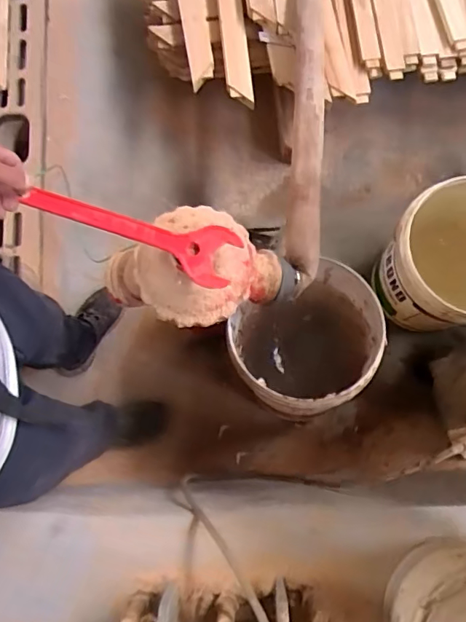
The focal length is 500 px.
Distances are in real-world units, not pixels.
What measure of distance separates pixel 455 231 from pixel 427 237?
0.195 feet

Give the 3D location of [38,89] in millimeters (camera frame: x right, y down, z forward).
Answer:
(-527, -600, 1356)

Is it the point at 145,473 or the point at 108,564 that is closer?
the point at 108,564

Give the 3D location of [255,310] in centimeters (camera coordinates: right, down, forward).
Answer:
(5.0, -0.1, 112.8)

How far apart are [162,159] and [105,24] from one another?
44.1 cm

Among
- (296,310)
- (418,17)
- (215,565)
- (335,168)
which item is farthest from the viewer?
(335,168)

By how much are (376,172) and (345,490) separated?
0.877m

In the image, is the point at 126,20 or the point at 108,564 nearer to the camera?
the point at 108,564

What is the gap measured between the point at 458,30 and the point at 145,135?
86.7cm

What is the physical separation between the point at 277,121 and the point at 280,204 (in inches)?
8.76

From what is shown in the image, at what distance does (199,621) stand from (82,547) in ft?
0.789

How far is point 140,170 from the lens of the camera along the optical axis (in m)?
1.479

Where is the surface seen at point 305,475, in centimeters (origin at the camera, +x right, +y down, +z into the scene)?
(17.3, 39.4, 119.3)

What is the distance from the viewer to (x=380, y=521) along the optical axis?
35.06 inches

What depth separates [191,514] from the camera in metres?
0.905

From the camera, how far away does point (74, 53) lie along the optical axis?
1531mm

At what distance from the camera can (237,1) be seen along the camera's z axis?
4.240 feet

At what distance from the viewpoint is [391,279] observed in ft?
3.779

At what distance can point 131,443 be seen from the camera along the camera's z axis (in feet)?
4.047

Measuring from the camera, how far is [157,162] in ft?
4.853

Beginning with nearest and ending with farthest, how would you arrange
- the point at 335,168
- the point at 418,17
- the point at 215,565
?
the point at 215,565 < the point at 418,17 < the point at 335,168

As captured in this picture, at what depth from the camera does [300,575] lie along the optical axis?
34.55 inches

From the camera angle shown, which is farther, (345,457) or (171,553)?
(345,457)
